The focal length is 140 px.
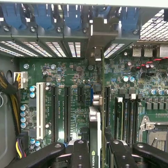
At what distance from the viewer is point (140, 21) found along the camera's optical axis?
0.365 feet

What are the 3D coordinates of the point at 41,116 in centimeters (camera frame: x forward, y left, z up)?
(21.2, 6.6, -5.0)

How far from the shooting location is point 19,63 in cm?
22.0

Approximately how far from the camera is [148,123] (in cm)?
22.3

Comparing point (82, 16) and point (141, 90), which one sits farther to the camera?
point (141, 90)

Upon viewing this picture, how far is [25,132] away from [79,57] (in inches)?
5.67

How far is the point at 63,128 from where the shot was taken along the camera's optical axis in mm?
224

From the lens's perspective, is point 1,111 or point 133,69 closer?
point 1,111

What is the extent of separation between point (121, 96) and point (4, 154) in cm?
19.0

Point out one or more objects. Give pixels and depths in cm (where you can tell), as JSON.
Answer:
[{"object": "motherboard", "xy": [70, 73], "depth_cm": 22.1}, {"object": "gpu", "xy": [94, 121]}]

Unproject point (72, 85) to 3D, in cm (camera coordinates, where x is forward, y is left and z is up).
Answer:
(22.2, 1.9, -0.3)

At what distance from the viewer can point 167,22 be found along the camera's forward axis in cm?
12.8

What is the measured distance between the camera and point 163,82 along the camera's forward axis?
0.225m

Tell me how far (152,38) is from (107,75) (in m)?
0.083

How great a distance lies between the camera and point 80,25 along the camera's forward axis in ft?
0.343

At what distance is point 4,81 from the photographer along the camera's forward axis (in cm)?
15.2

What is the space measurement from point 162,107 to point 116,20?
0.179 meters

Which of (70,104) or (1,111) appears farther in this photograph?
(70,104)
